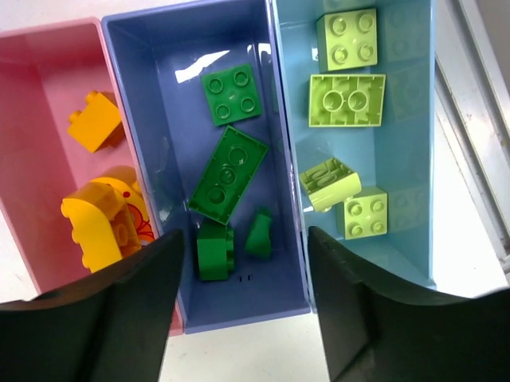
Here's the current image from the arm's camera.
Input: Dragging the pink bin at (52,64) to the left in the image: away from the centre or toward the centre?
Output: away from the centre
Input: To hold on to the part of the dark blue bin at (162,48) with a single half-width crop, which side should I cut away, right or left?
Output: right
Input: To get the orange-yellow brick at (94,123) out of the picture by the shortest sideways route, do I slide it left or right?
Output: left
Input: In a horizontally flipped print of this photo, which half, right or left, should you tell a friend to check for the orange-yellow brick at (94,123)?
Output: right
